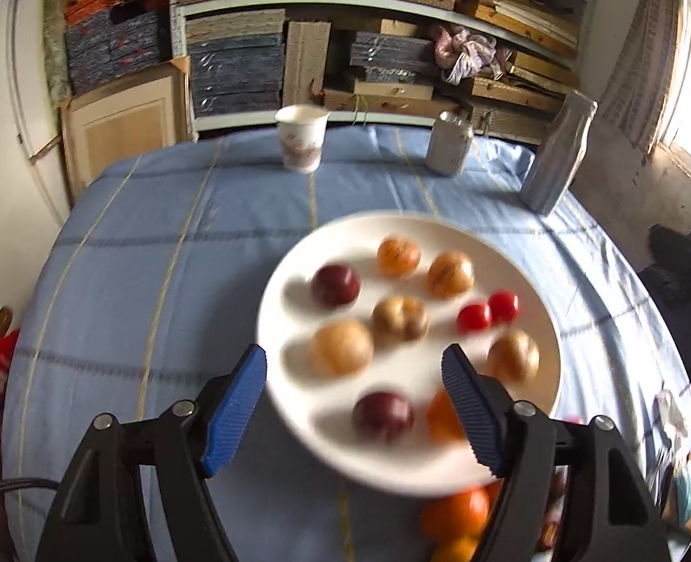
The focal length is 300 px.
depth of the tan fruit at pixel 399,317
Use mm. Somewhere near 218 millimeters.
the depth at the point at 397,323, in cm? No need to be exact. Approximately 22 centimeters.
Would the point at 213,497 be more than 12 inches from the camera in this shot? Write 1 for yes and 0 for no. 0
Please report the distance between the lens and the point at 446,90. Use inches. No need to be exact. Its depth is about 44 inches.
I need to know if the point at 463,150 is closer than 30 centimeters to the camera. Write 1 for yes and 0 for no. 0
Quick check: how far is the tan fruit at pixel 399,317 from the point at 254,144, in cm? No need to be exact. 39 centimeters or so.
